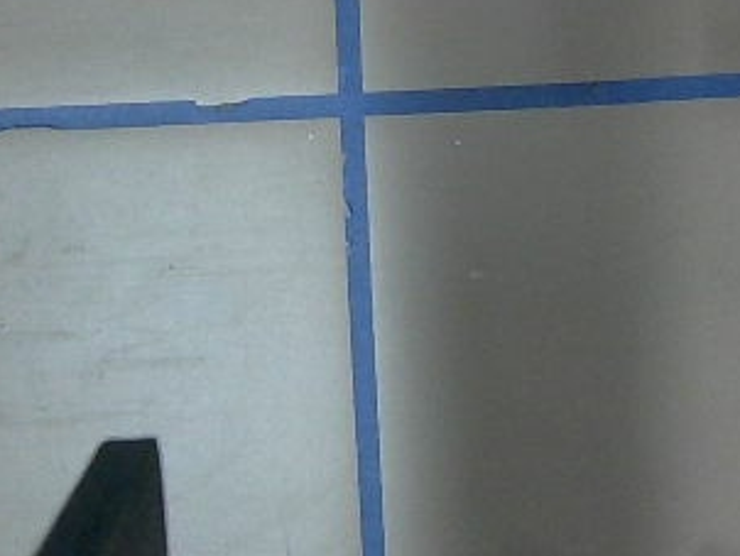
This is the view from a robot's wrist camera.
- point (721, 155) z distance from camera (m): 0.46
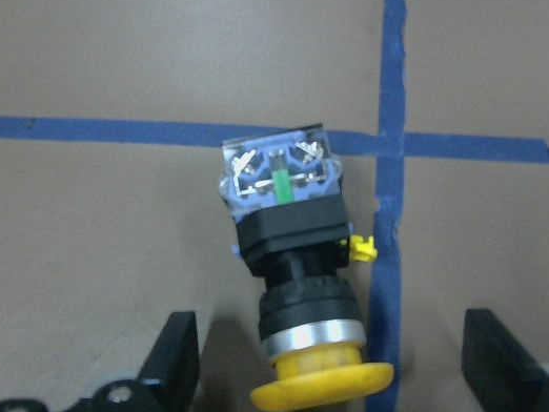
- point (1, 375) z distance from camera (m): 0.16
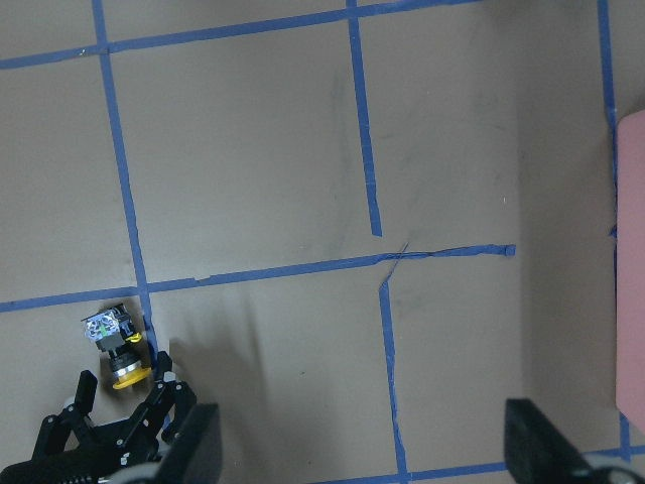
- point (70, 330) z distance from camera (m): 0.49
